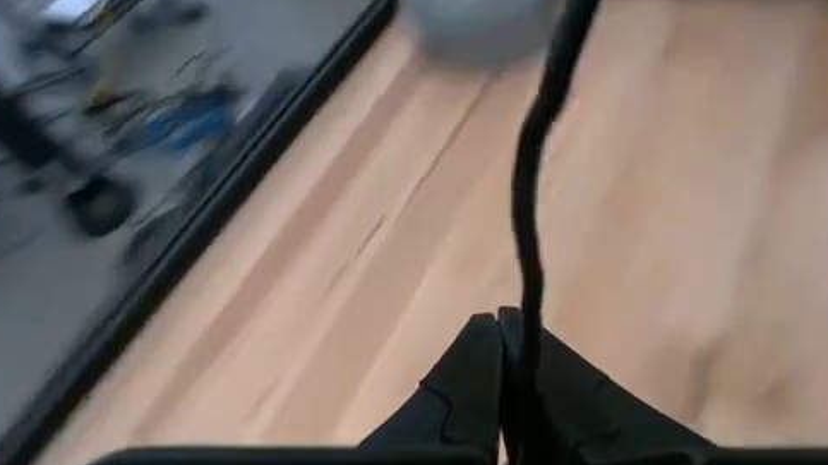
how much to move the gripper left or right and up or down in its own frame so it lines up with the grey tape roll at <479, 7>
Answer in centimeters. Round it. Shift 1 centimeter to the right and 8 centimeters up.
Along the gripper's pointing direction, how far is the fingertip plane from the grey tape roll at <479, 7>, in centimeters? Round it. Still 39 centimeters.
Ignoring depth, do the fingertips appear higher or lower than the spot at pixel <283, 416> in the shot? The fingertips are higher in the shot.
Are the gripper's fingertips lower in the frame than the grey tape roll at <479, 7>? Yes.
